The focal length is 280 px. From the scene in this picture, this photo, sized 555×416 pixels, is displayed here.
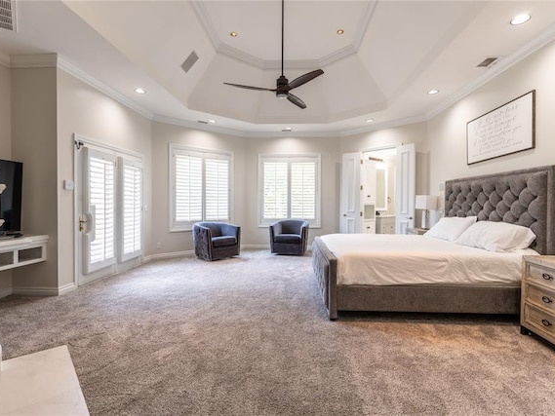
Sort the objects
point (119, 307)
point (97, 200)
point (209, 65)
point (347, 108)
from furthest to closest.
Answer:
point (347, 108) → point (209, 65) → point (97, 200) → point (119, 307)

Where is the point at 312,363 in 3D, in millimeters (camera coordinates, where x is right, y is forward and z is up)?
(256, 2063, -1135)

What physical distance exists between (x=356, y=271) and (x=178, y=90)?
13.7 feet

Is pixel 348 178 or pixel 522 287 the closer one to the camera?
pixel 522 287

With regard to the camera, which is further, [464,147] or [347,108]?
[347,108]

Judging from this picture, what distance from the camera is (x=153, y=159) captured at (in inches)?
233

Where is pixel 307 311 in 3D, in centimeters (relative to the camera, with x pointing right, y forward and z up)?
(33, 307, -112)

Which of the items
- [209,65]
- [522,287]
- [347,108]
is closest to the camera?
[522,287]

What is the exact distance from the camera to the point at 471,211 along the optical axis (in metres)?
4.02

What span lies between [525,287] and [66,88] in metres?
5.60

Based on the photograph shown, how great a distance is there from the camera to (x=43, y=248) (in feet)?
11.8

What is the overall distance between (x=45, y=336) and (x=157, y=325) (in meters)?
0.90

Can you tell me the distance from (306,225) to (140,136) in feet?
12.4

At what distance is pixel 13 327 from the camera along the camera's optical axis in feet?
8.75

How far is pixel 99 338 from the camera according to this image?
247 cm

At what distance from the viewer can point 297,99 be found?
4386mm

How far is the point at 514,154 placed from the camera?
3.40 meters

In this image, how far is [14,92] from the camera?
11.9ft

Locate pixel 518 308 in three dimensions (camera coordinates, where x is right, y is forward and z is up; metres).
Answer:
(2.37, 2.76, -0.99)

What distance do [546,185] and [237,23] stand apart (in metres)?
4.30

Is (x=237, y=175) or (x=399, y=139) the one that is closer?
(x=399, y=139)

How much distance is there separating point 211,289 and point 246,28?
381 centimetres

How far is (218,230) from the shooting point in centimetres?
626
